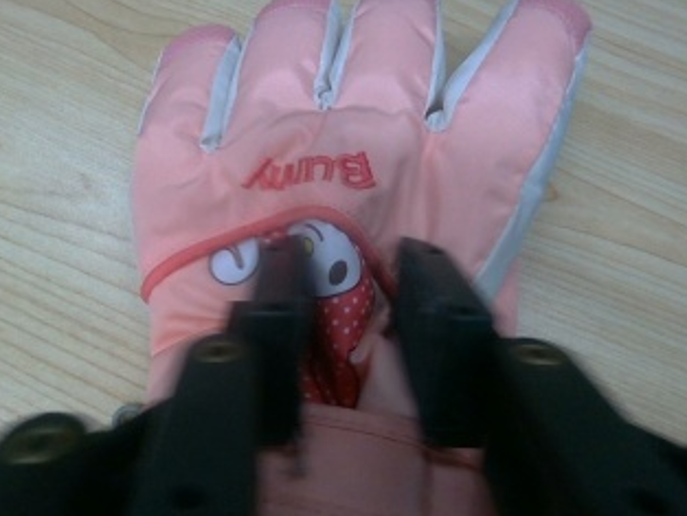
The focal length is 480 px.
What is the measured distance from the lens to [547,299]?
0.463ft

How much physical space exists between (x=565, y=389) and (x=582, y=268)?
9.2 centimetres

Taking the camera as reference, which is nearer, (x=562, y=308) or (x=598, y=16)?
(x=562, y=308)

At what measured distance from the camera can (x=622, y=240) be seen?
15.3 cm

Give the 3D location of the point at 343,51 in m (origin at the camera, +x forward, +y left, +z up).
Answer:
(0.125, 0.000, 0.054)

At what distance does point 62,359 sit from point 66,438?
71mm

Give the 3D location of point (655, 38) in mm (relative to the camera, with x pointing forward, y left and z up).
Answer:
(192, -118, 84)

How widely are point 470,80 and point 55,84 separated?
0.13 meters

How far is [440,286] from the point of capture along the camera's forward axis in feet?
0.27

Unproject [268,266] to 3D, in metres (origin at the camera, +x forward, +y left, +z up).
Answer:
(0.089, 0.014, -0.002)

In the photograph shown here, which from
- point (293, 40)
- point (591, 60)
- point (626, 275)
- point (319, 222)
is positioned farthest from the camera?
point (591, 60)

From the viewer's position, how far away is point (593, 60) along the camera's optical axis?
182 millimetres

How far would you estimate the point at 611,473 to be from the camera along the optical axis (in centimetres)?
5.1

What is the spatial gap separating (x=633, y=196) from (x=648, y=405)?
0.07 m

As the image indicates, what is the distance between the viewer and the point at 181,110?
0.11 meters

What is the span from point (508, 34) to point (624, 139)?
0.225 feet

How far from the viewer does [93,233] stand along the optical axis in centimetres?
12.8

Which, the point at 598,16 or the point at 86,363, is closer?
the point at 86,363

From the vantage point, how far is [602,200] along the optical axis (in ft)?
0.52

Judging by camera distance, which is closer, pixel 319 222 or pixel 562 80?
pixel 319 222

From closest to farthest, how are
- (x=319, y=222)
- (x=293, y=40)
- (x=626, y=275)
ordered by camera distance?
(x=319, y=222)
(x=293, y=40)
(x=626, y=275)

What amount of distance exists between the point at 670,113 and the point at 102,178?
0.19 m

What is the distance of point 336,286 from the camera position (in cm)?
9.6
